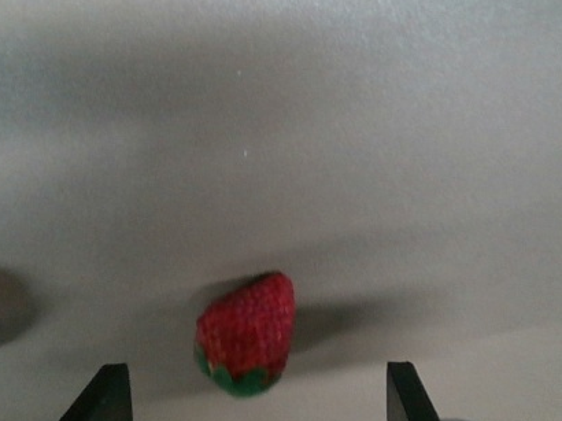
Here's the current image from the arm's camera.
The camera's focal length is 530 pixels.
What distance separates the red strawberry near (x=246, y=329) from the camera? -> 16.6 cm
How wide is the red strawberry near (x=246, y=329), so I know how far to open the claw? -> 3.0 cm
